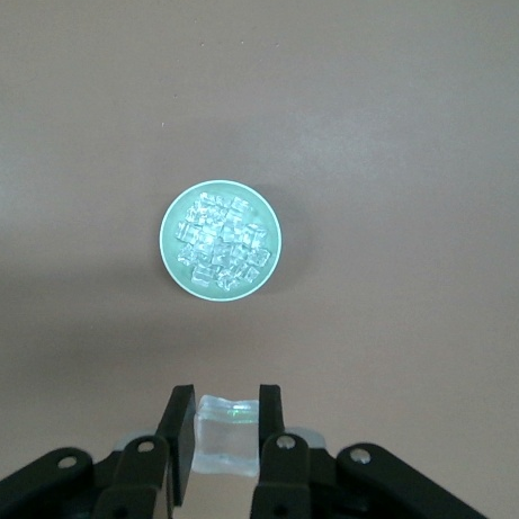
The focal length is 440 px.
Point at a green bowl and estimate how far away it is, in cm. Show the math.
Pixel: (264, 215)
Endpoints: (220, 180), (220, 301)
Span in the image = 301 - 180 = 121 px
Real span ≈ 13.6 cm
Depth = focal length · real span / span in the image = 440 · 13.6 / 121 = 49.5 cm
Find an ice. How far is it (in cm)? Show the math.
Pixel: (225, 423)
Endpoints: (225, 473), (229, 401)
Span in the image = √((229 - 225)² + (473 - 401)²) = 72 px
Real span ≈ 2.5 cm
Depth = focal length · real span / span in the image = 440 · 2.5 / 72 = 15.3 cm
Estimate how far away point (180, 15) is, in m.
0.503
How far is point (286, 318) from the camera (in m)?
0.546
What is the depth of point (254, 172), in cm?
52.4
